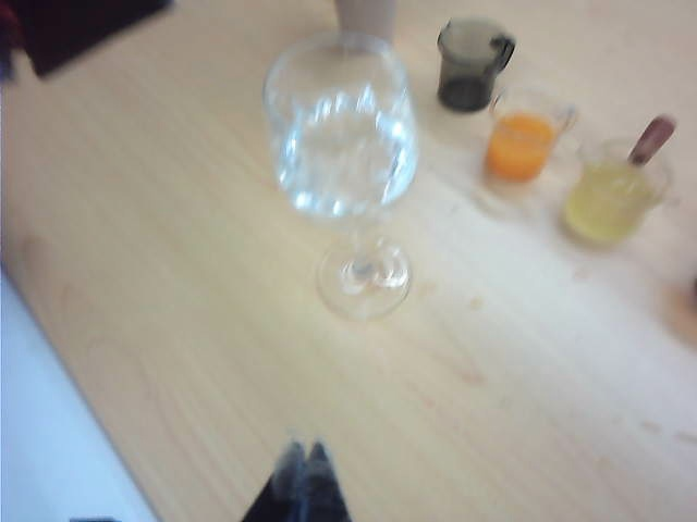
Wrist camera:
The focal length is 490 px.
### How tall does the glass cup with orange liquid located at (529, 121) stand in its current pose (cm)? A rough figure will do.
5

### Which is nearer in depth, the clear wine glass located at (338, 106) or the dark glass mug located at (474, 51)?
clear wine glass

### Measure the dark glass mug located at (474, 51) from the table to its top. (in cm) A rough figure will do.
6

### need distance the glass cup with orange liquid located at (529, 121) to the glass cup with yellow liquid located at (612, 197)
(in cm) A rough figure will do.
9

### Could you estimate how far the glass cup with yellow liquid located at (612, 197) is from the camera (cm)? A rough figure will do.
36

